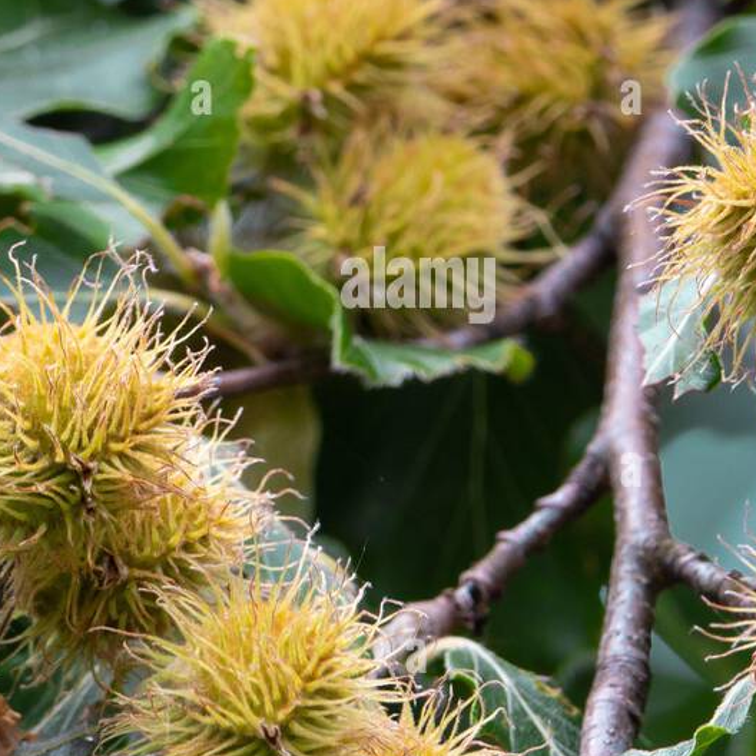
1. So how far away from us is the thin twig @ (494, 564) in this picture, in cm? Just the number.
25.6
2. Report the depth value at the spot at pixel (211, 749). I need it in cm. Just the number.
22.2
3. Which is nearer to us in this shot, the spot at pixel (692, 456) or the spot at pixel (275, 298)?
spot at pixel (275, 298)
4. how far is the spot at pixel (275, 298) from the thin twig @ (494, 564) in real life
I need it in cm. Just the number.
4.2
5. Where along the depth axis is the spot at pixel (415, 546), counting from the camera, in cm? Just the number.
31.3
